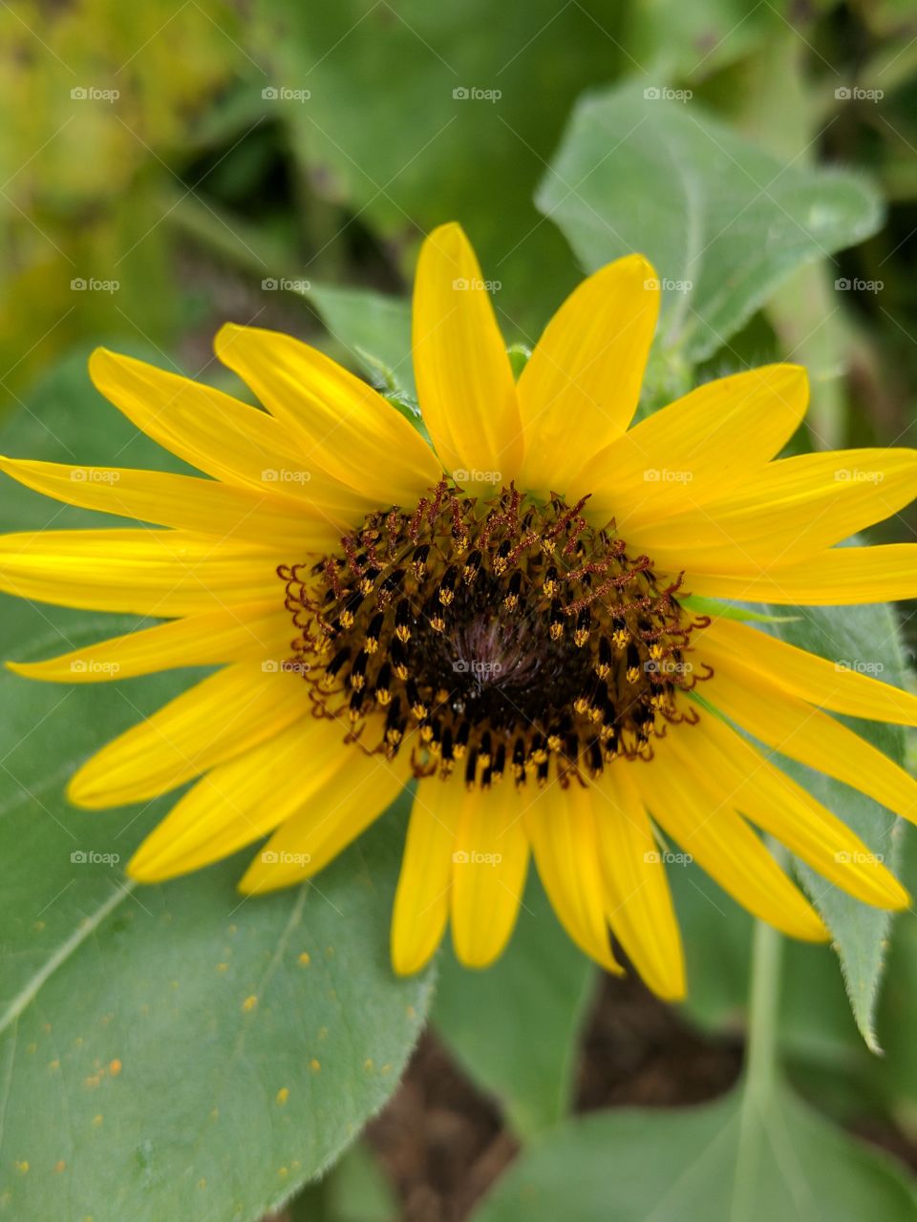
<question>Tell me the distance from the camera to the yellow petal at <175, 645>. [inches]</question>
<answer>6.2</answer>
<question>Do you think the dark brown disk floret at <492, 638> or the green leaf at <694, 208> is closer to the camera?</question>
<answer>dark brown disk floret</answer>
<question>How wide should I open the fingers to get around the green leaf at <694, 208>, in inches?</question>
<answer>1.6</answer>
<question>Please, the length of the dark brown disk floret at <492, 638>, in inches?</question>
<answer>1.9</answer>
